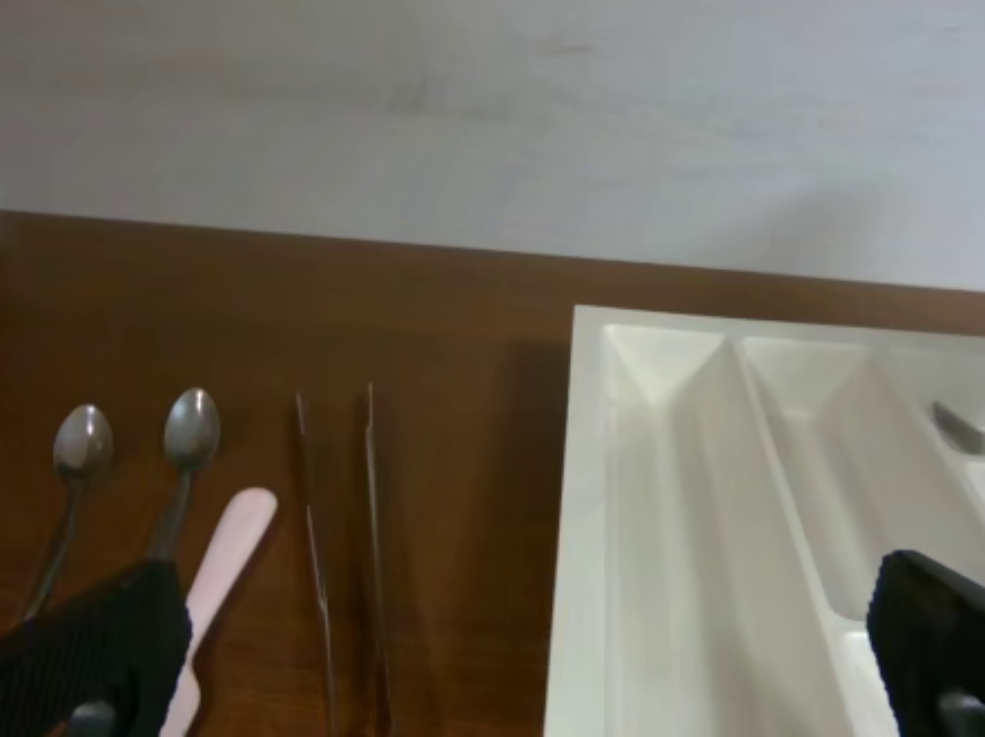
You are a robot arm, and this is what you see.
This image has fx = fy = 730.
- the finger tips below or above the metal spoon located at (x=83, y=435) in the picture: below
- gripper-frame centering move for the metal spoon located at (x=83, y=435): 22.8 centimeters to the left; 13.1 centimeters down
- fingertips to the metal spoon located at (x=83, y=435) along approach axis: 23.2 centimeters
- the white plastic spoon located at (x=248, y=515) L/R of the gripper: left
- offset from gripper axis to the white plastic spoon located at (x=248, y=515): 13.3 centimeters to the left; 14.8 centimeters down
